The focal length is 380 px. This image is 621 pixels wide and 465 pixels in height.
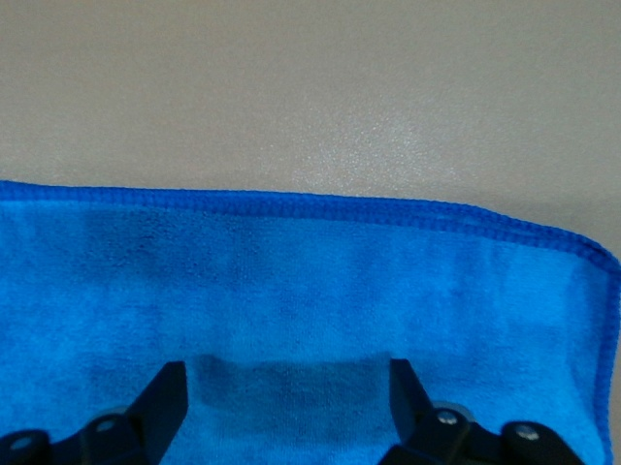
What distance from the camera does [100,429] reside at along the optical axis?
0.342 feet

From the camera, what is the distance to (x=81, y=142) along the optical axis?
0.150m

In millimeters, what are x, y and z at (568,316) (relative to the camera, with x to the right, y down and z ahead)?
(107, 35, 156)

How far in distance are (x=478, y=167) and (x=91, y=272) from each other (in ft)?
0.539

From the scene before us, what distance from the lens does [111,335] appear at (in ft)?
0.502

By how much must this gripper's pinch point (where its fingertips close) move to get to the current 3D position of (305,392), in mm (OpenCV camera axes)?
(8, 7, -7)

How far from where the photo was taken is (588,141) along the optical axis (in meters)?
0.155

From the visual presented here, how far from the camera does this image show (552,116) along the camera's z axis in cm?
15.4

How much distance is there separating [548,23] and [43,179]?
0.703 feet

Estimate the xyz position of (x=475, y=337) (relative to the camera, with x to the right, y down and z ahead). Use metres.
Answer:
(0.068, 0.043, 0.155)

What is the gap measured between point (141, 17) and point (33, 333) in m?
0.135

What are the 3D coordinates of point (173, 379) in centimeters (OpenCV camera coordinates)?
(-5.2, 5.4, 13.9)

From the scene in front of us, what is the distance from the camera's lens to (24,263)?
0.150m

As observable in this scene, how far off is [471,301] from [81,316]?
0.160 m

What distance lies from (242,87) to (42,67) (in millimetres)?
79

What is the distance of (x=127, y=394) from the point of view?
0.155 m

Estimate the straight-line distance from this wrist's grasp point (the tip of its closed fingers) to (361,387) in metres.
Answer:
0.032

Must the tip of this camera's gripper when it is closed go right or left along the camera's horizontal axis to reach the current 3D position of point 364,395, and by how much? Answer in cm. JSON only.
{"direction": "right", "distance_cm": 3.2}

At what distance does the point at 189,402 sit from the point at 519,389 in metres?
0.139

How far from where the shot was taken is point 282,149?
15.3cm

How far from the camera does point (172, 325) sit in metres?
0.153

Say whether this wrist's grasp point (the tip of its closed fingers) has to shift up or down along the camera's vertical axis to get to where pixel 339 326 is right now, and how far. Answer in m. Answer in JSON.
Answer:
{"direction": "up", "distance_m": 0.021}
